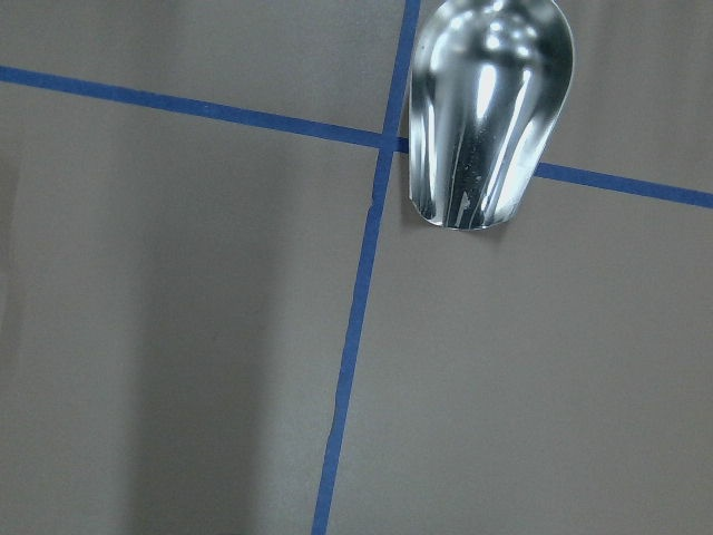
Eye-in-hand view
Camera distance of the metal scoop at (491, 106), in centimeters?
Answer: It's about 31.1 cm away.
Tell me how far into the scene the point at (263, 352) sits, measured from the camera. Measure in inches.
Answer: Approximately 13.8 in.
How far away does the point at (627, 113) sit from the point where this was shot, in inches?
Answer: It's roughly 13.6 in from the lens.
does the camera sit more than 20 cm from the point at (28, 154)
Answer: Yep
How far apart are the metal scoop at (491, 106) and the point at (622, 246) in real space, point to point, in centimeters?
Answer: Around 13.6 cm.
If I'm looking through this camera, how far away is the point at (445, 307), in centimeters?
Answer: Estimated at 35.1 cm.
